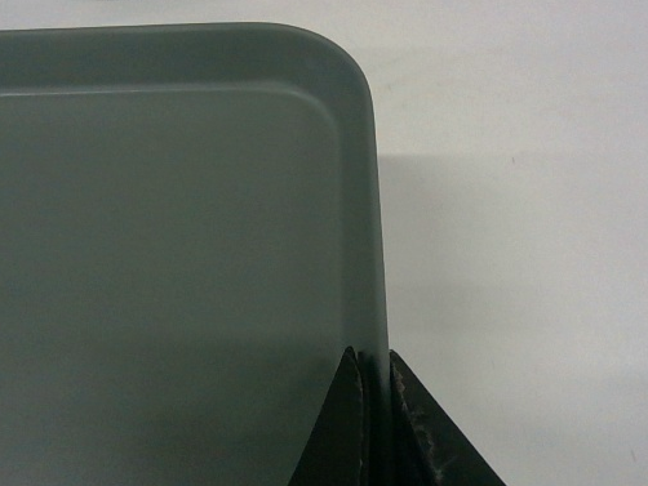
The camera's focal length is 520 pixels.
Prompt: Give the depth of the point at [162, 108] relative to the camera.
a) 12.0 in
b) 5.9 in
c) 24.6 in
d) 2.9 in
Response: b)

Prompt: i need the depth for the point at [531, 32]
a) 4.4 in
b) 10.8 in
c) 6.9 in
Response: b)

Prompt: So which is further, the point at [220, 49] or the point at [128, 437]?
a) the point at [128, 437]
b) the point at [220, 49]
Response: b)

Prompt: The point at [209, 333] and the point at [421, 210]: how much farther off is the second one?
a) 3.8 in
b) 1.9 in
c) 0.9 in
d) 7.6 in
Response: a)

Prompt: I'd like the distance from the camera to the point at [92, 232].
a) 8.6 in
b) 5.0 in
c) 2.9 in
Response: b)

